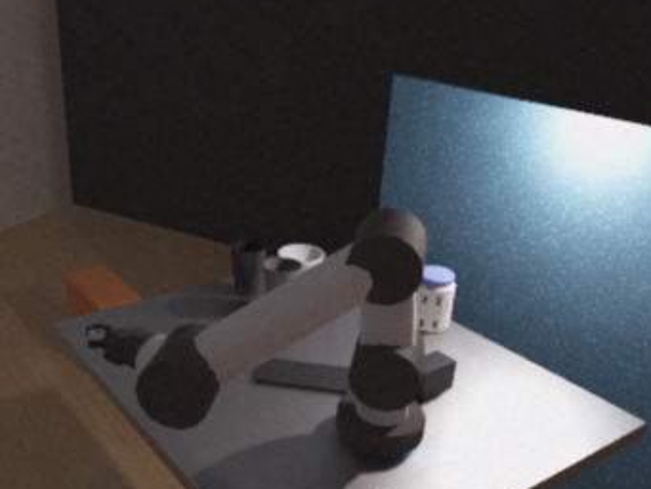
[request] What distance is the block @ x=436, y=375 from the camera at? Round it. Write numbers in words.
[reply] one hundred twenty-one centimetres
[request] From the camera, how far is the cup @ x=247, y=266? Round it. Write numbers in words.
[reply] one hundred forty-eight centimetres
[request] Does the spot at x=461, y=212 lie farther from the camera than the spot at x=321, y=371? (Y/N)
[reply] Y
